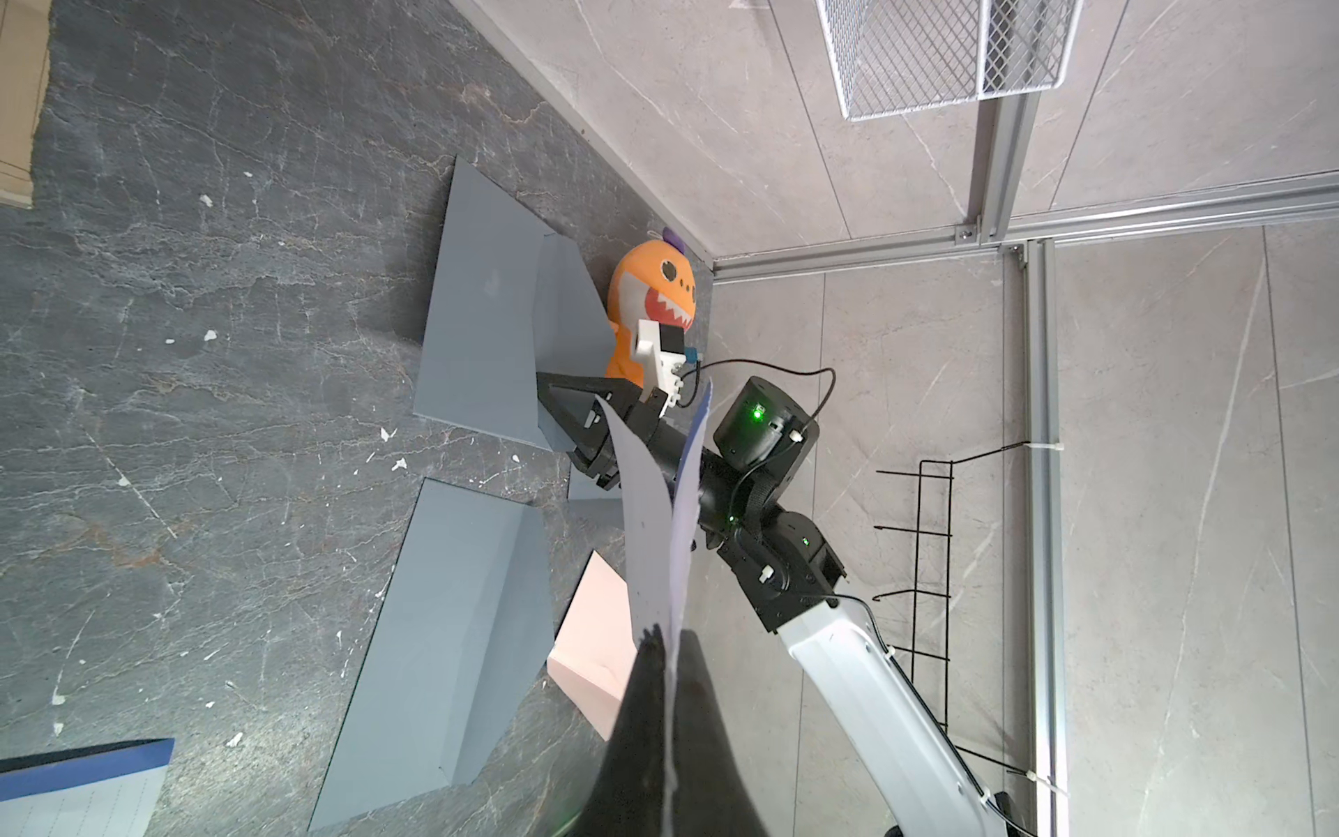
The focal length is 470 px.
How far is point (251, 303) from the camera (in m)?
0.274
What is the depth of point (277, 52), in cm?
28.3
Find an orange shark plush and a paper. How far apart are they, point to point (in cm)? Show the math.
Orange shark plush: pixel (653, 289), depth ~ 51.7 cm
Paper: pixel (593, 655), depth ~ 55.3 cm
Difference in the image plane ~ 40.4 cm
Depth difference = 55.3 - 51.7 = 3.6 cm
Total distance = sqrt(difference in the image plane**2 + depth difference**2) = sqrt(40.4**2 + 3.6**2) = 40.6 cm
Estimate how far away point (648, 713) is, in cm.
7.2
